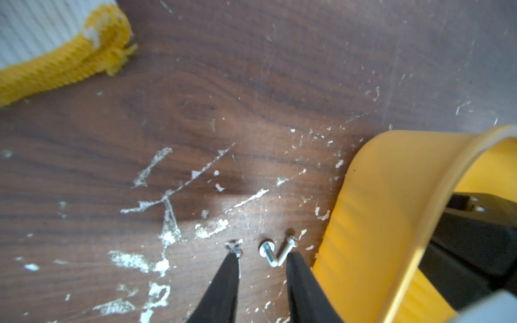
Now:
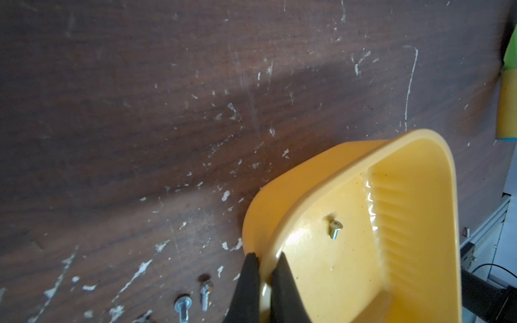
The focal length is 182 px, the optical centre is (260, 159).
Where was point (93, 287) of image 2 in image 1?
[221, 189]
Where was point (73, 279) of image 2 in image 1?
[215, 172]
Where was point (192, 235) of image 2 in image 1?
[303, 185]
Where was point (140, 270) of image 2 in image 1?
[257, 195]
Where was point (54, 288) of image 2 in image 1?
[200, 171]
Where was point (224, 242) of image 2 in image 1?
[318, 207]
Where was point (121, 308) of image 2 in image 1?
[226, 223]
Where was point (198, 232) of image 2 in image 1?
[308, 186]
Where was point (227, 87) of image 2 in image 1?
[383, 72]
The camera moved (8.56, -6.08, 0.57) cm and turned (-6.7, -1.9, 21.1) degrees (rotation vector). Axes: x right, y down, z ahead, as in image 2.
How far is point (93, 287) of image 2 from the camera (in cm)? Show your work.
In image 1: (221, 189)
Lens distortion: small, but non-square pixels can throw off triangulation
Depth ≈ 10.8 cm
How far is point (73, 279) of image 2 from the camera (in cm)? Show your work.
In image 1: (215, 172)
Lens distortion: small, but non-square pixels can throw off triangulation
Depth ≈ 10.3 cm
